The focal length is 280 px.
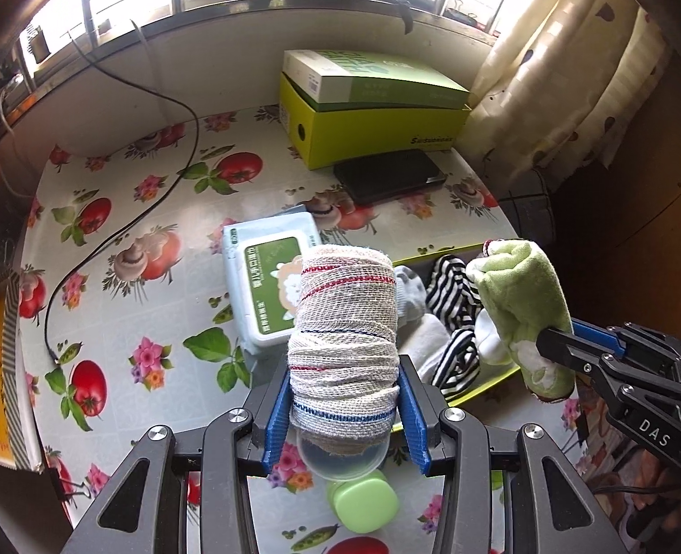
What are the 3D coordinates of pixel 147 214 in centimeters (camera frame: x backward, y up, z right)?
(-30.1, 8.9, -26.3)

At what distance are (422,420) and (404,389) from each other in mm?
20

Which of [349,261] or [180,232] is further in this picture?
[180,232]

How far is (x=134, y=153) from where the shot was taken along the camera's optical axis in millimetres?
345

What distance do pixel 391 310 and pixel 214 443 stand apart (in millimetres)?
79

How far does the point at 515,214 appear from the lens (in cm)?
61.4

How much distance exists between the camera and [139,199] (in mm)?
309

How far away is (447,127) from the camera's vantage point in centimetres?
38.0

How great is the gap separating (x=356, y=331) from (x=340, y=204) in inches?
10.72

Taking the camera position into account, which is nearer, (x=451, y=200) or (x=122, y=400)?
(x=122, y=400)

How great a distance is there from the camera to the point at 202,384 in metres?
0.231

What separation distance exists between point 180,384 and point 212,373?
39 mm

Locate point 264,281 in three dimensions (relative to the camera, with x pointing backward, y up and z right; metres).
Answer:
(-0.216, -0.003, -0.061)

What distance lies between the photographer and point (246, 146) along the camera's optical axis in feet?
1.227

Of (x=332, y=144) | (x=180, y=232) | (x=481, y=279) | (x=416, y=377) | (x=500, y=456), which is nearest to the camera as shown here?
(x=500, y=456)

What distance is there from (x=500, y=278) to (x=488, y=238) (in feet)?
0.888

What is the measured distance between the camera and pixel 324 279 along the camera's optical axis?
0.102 meters

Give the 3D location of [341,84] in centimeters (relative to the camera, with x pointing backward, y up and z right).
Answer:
(-25.3, 21.6, 0.1)

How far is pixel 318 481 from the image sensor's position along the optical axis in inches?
8.18

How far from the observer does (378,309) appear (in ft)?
0.332

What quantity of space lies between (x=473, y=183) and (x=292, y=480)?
1.600 ft

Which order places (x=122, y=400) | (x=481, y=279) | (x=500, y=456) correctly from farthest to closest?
(x=122, y=400) → (x=481, y=279) → (x=500, y=456)

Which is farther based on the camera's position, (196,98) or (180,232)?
(196,98)
